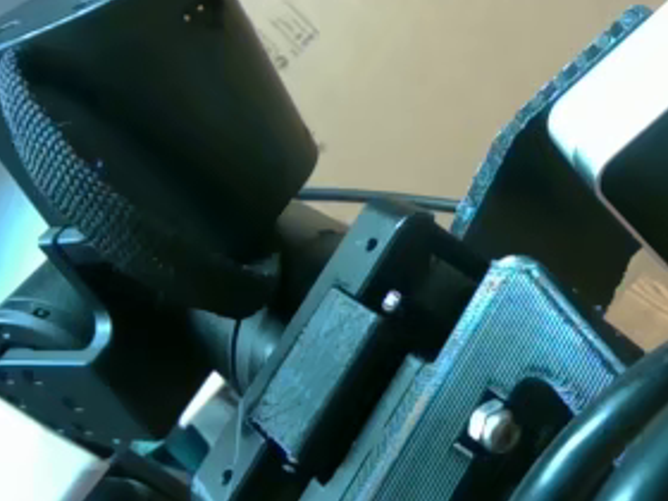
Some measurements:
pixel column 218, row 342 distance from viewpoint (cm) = 21.6
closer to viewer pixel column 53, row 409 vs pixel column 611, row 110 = pixel column 611, row 110
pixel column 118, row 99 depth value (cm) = 16.6
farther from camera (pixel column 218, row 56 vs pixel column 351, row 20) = pixel column 351, row 20
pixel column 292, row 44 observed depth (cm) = 97.2
